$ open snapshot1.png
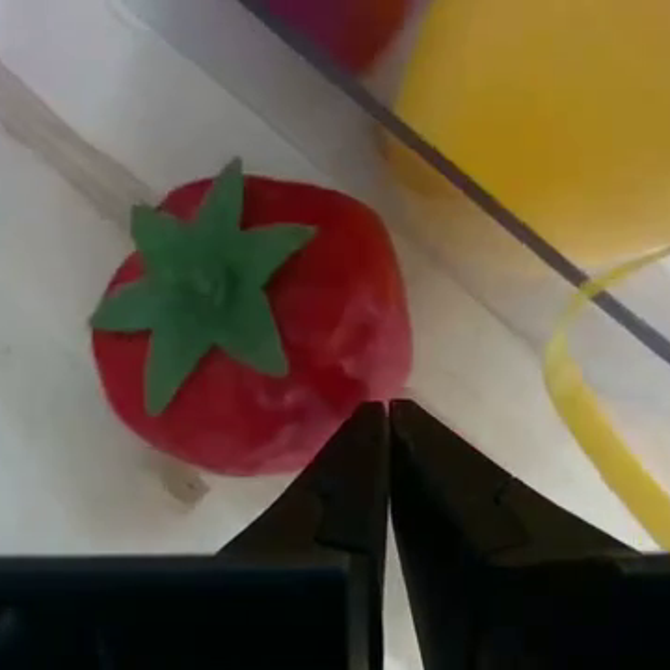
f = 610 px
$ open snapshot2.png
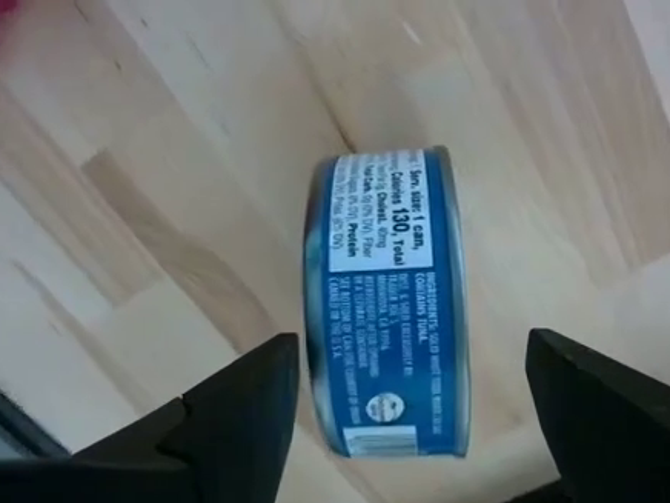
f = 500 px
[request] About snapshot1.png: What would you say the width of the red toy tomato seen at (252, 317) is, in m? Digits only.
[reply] 0.061
